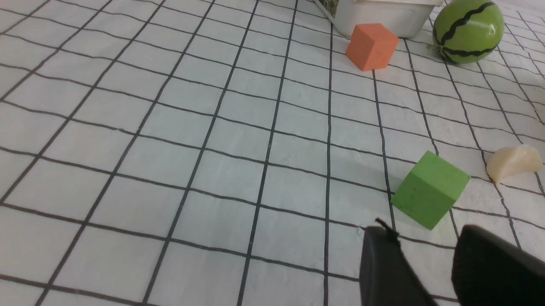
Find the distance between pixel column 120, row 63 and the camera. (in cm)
33.7 centimetres
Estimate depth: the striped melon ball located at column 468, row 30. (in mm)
421 millimetres
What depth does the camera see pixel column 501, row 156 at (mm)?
333 millimetres
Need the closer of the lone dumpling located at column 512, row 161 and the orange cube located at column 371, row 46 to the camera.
The lone dumpling
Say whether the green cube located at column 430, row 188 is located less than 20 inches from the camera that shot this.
Yes
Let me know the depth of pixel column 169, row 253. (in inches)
8.6 inches
